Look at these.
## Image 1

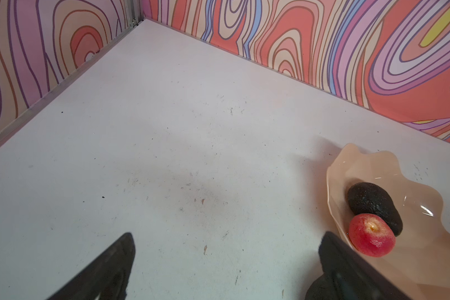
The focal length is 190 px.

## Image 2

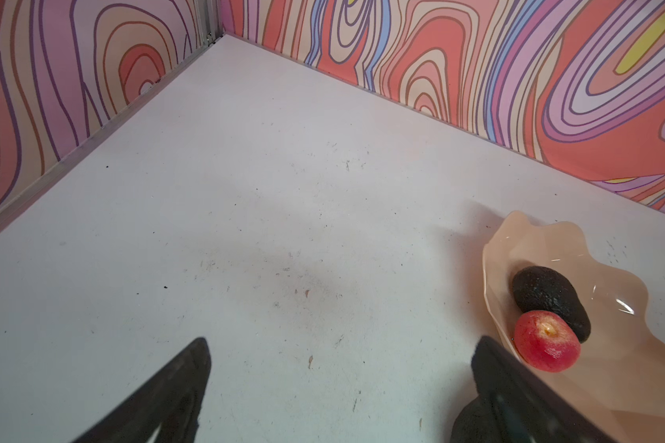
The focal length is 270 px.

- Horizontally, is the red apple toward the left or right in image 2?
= right
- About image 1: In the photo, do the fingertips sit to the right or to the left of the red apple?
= left
